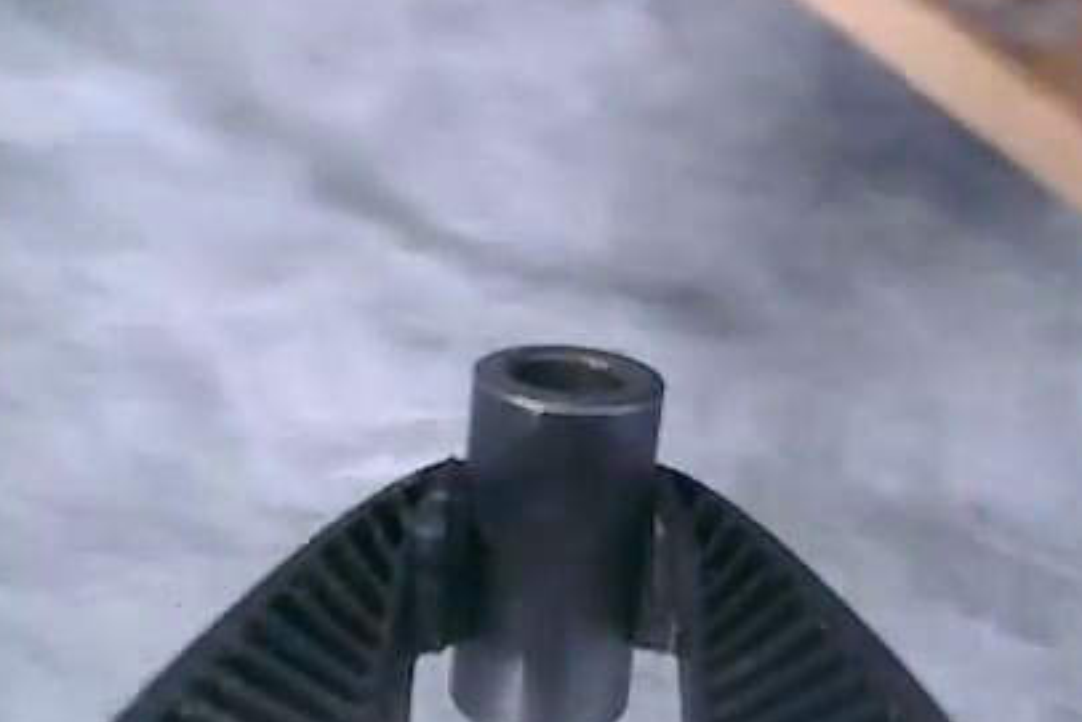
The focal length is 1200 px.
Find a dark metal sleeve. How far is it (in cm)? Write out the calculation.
Pixel: (563, 416)
Edges: (473, 537), (645, 553)
Span in the image = √((645 − 473)² + (553 − 537)²) = 173 px
Real span ≈ 1.8 cm
Depth = focal length × real span ÷ span in the image = 1200 × 1.8 ÷ 173 = 12.5 cm
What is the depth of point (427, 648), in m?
0.114
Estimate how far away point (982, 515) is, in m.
0.174
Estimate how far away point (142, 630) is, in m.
0.183
